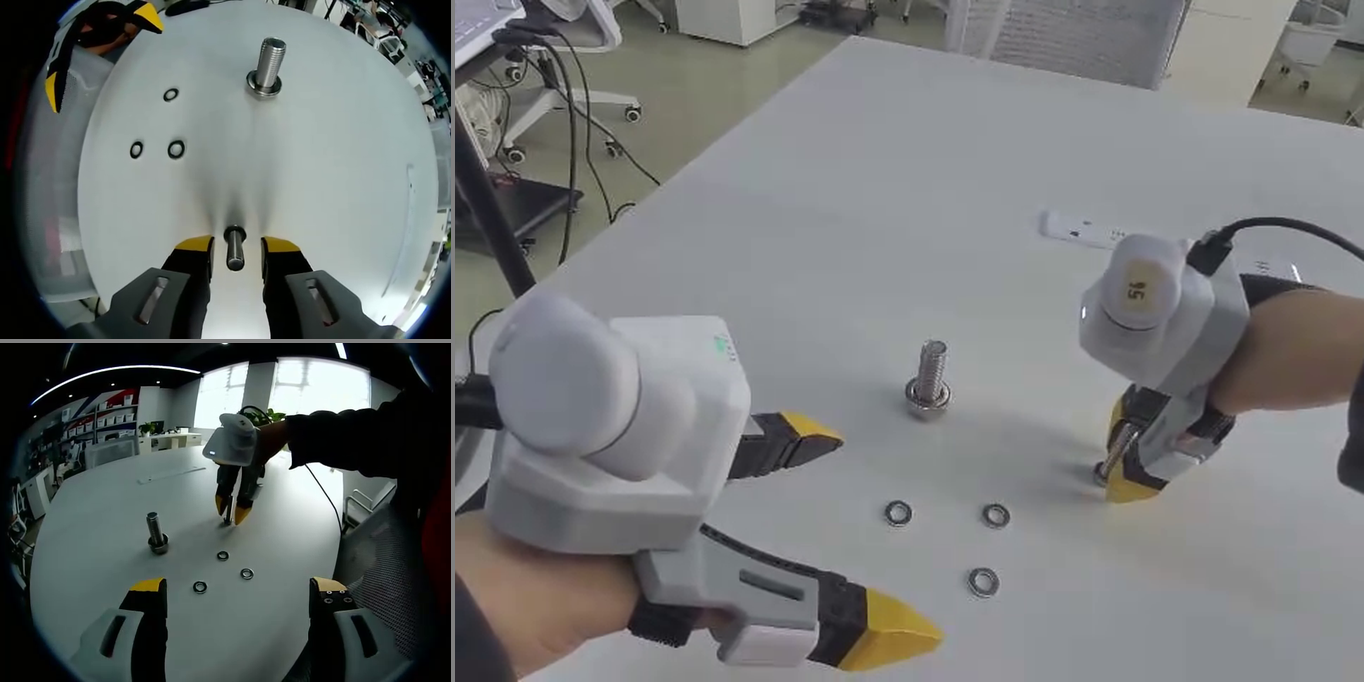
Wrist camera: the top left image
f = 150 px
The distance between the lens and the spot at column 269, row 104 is 14.2cm.
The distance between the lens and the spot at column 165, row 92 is 14.7cm.
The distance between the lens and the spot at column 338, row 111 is 14.0cm.
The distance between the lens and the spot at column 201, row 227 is 12.7cm.
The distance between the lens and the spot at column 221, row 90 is 14.5cm.
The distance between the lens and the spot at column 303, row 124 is 13.8cm.
